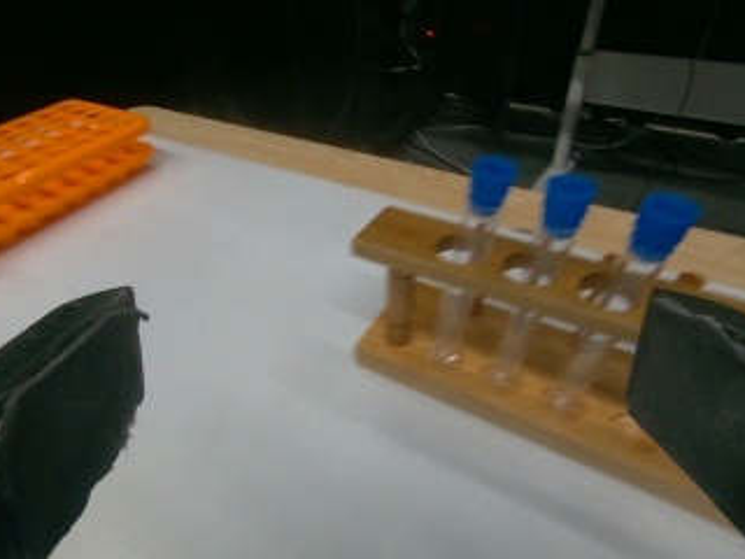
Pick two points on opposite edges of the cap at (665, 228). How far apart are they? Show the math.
Physical span: about 1.6 cm
Opposite edges: (641, 209), (681, 241)
Span in the image = sqrt((681 - 641)^2 + (241 - 209)^2) = 51 px
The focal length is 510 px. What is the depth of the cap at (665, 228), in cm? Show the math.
Depth = focal length * physical span / span in the image = 510 * 1.6 / 51 = 16.0 cm
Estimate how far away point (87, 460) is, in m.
0.07
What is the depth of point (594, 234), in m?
0.39
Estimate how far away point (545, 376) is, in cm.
24.9
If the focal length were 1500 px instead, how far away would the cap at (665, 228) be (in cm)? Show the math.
Depth = focal length * physical span / span in the image = 1500 * 1.6 / 51 = 47.1 cm
